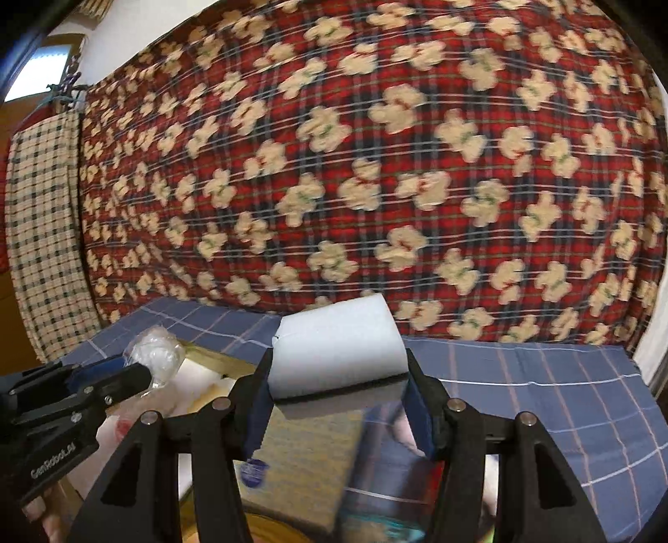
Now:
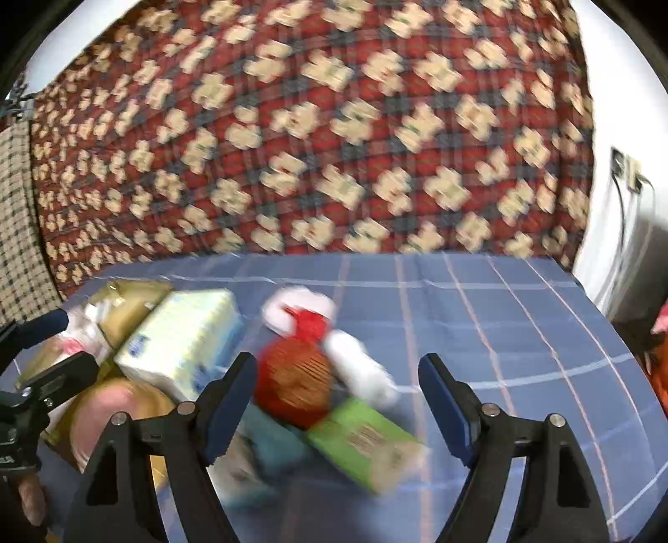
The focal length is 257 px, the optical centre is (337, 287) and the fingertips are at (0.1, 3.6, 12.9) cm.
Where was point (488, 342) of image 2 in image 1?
[582, 445]
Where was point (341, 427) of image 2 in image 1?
out of view
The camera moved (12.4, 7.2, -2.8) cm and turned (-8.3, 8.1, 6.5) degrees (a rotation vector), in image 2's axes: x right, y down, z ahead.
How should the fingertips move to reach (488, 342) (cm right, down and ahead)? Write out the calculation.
Match in image 1: (582, 445)
Lens distortion: too large to triangulate
Depth by eye ~ 24.8 cm
Right of the camera ~ 17.0 cm
Down from the camera ~ 6.1 cm
From the fingertips = (right, down, depth) - fingertips = (17.0, 6.1, 24.8) - (0.1, 3.6, 12.9) = (16.9, 2.5, 11.9) cm
Is that point where the fingertips would close? no
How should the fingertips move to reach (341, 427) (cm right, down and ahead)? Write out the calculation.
Match in image 1: out of view, so can't triangulate
Depth by eye ~ 15.8 cm
Right of the camera ~ 0.3 cm
Down from the camera ~ 9.6 cm
From the fingertips = (right, down, depth) - fingertips = (0.3, 9.6, 15.8) - (0.1, 3.6, 12.9) = (0.2, 6.0, 2.9) cm
Is that point where the fingertips would close? no
